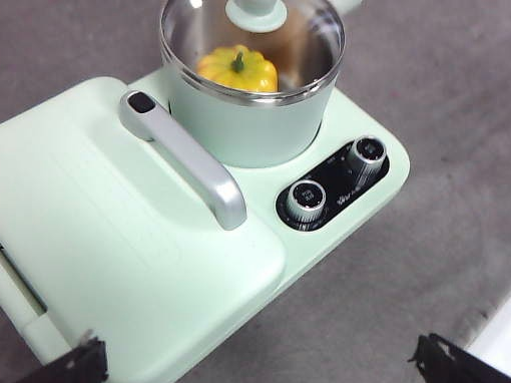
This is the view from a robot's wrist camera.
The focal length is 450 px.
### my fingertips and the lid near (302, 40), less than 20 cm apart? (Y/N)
N.

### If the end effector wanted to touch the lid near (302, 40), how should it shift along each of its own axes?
Right 3.2 cm, up 9.6 cm, forward 33.2 cm.

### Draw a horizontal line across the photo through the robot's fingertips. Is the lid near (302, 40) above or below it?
Above.

